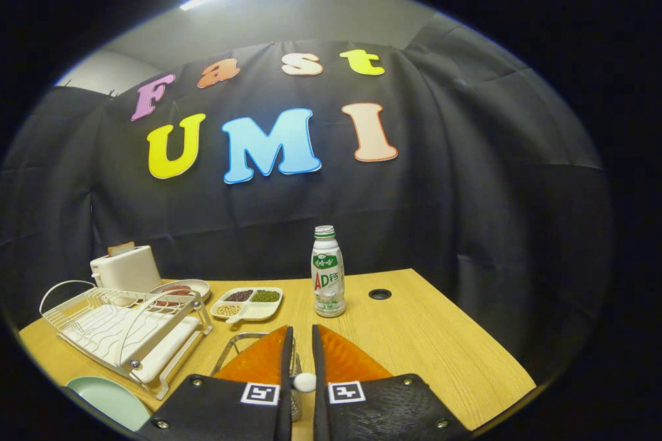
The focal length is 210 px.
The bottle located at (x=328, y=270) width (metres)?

0.060 m wide.

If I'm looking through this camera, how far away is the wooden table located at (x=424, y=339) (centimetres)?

I'd estimate 27.5 cm.

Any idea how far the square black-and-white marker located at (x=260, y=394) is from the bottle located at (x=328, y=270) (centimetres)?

32.6 cm or so.

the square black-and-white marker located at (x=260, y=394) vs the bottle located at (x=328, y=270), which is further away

Looks like the bottle.

